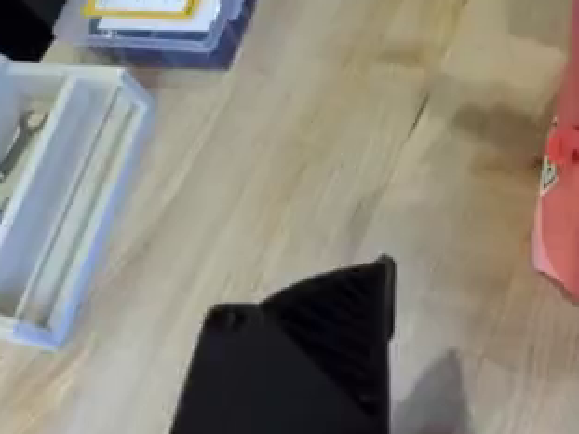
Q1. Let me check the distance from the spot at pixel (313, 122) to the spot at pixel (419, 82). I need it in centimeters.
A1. about 7.5 centimeters

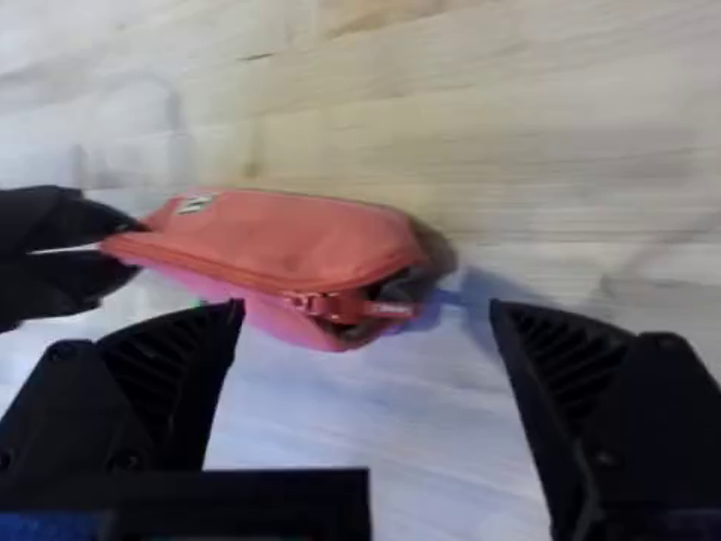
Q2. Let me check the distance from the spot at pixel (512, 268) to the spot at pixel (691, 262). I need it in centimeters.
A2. about 8.8 centimeters

